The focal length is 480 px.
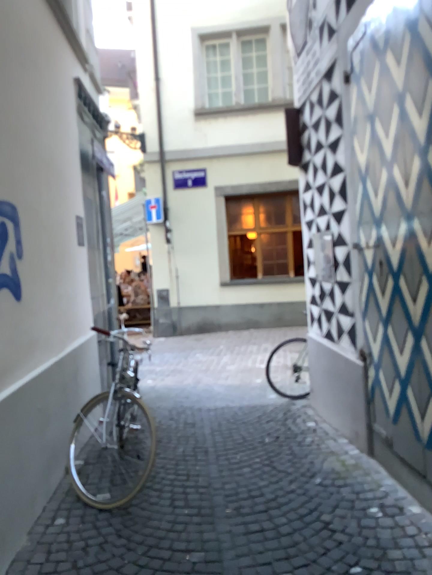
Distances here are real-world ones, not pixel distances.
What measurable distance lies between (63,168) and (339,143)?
2212 mm

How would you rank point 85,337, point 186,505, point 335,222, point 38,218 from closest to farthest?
1. point 186,505
2. point 38,218
3. point 335,222
4. point 85,337

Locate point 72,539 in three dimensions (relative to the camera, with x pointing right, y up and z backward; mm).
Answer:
(-734, -1325, -2439)

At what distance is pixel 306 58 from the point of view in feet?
13.5

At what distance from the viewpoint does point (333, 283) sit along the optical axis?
3.85m

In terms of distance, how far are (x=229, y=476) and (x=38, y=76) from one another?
3.05 metres

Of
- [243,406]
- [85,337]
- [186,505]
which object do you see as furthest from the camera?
[243,406]

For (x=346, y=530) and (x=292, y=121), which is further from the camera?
(x=292, y=121)

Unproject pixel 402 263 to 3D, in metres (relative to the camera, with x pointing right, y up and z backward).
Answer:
(1.01, 0.10, -2.55)

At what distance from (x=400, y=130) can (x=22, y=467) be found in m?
2.62

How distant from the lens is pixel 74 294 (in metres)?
4.10

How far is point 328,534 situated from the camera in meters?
2.41

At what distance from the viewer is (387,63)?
8.30 ft

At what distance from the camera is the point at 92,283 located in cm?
492

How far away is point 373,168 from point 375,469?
74.1 inches

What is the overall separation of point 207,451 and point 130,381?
0.93m

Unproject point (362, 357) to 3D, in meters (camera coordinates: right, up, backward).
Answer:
(1.01, -0.52, -3.27)

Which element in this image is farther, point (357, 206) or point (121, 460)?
point (357, 206)

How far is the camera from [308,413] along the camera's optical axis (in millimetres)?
4445

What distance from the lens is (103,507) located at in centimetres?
269

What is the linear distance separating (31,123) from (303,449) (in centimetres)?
297

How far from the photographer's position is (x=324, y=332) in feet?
13.7
